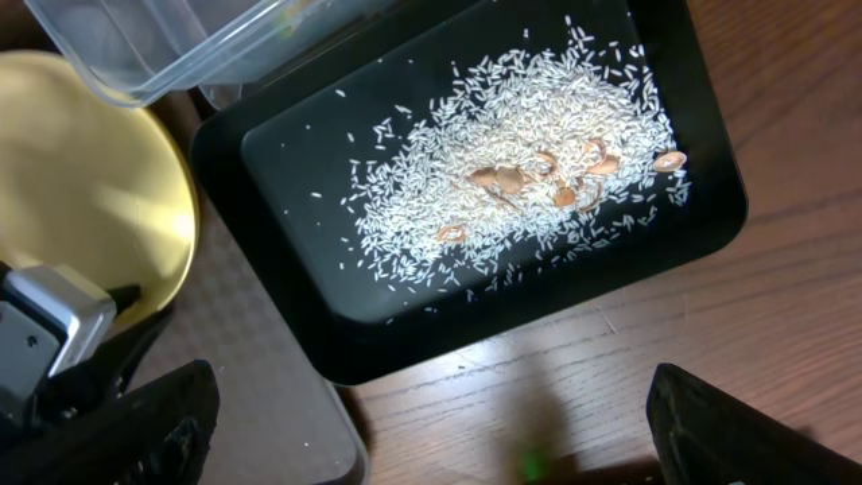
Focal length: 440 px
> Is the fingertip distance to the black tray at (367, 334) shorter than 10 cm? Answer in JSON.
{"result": false}
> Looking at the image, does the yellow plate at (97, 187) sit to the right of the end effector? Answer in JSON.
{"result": false}
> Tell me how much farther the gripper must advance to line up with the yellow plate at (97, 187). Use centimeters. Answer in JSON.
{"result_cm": 21.8}
